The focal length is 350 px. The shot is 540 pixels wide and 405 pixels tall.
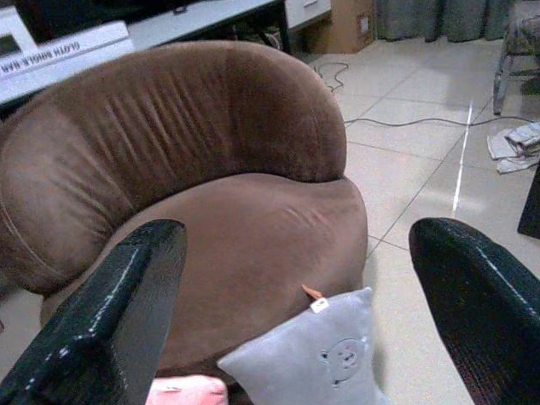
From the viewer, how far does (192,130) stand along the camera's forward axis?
949 mm

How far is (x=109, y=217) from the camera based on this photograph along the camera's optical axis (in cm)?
91.0

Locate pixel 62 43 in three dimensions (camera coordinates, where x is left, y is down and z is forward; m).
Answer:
(0.756, -0.581, 1.282)

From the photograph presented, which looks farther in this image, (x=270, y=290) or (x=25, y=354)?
(x=270, y=290)

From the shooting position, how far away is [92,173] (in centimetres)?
87.8

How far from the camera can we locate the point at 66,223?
79.9 centimetres

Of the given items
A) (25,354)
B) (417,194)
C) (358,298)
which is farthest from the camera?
(417,194)

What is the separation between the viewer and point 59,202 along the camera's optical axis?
31.36 inches

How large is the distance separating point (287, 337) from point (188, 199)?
49.8cm

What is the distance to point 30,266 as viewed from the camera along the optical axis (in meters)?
0.74

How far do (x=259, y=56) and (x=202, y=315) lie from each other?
0.63 metres

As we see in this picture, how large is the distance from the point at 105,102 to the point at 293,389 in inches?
31.72

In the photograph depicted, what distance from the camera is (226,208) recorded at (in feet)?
2.77

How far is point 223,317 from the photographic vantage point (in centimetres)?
61.5

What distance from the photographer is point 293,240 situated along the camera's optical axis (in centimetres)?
71.4

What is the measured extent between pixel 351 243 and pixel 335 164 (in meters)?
0.22

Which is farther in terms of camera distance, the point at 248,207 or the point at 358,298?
the point at 248,207

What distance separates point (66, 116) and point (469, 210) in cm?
125.7

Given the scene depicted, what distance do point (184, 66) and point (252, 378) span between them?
0.77 metres

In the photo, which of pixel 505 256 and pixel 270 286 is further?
pixel 270 286

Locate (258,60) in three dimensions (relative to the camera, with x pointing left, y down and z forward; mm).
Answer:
(29, -354, 878)

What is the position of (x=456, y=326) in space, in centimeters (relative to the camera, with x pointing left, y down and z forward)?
(-4.3, 2.9, 8.2)

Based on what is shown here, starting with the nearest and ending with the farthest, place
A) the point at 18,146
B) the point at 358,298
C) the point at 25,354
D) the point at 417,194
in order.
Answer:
the point at 25,354
the point at 358,298
the point at 18,146
the point at 417,194
